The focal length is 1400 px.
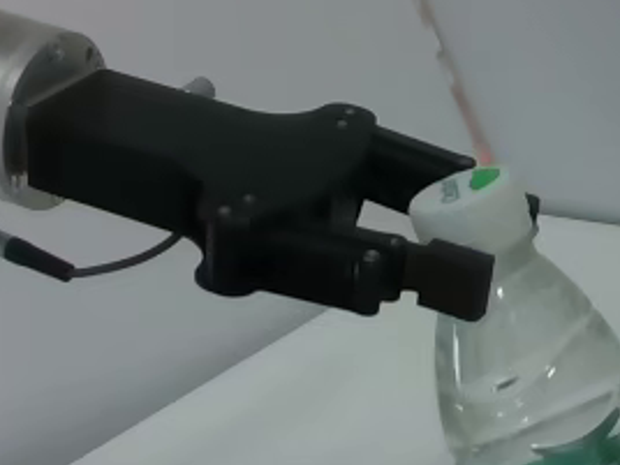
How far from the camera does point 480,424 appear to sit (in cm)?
38.7

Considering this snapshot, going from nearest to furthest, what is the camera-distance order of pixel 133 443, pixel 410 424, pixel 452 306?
pixel 452 306 < pixel 410 424 < pixel 133 443

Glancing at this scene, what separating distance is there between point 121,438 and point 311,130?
50.7cm

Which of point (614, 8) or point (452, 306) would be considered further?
point (614, 8)

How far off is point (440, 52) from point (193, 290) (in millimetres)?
231

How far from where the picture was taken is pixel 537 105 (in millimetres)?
876

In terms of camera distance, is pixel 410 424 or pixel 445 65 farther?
pixel 445 65

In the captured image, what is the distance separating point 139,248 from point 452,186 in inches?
21.12

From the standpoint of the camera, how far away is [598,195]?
0.863 meters

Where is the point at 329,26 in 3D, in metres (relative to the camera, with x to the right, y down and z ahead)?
(0.013, -0.134, 0.925)

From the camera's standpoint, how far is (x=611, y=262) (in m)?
0.798

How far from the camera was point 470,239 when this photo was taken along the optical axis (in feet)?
1.250

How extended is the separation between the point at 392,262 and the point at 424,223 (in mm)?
18

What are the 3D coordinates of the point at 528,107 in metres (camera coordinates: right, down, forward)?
(0.138, -0.079, 0.884)

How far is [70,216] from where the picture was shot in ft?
2.913

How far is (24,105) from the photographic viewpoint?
406 millimetres

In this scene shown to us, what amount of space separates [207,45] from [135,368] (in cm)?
21.3

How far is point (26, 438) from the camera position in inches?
35.28

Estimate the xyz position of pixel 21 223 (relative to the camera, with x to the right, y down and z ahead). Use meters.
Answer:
(-0.177, -0.005, 0.879)

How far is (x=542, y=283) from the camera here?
39.2cm

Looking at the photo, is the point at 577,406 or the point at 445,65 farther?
the point at 445,65

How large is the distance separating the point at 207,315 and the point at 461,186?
1.810 feet

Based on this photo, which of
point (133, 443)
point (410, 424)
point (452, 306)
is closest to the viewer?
point (452, 306)
